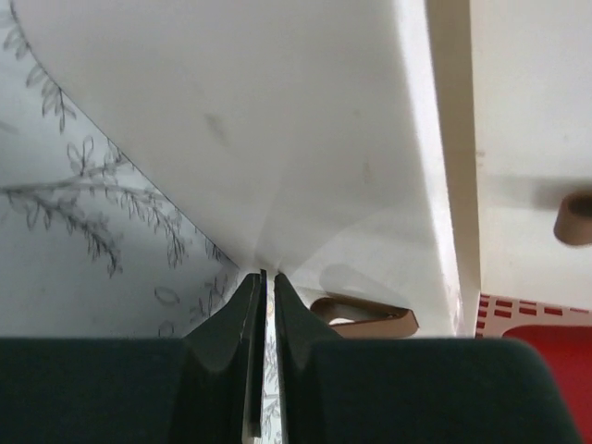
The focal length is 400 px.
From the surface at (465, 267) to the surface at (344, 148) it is 167 mm.
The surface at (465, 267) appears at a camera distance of 224 mm.
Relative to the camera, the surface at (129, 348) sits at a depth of 33 mm.
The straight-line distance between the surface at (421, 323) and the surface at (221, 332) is 102 mm.
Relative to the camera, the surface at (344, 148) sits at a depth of 84 mm.
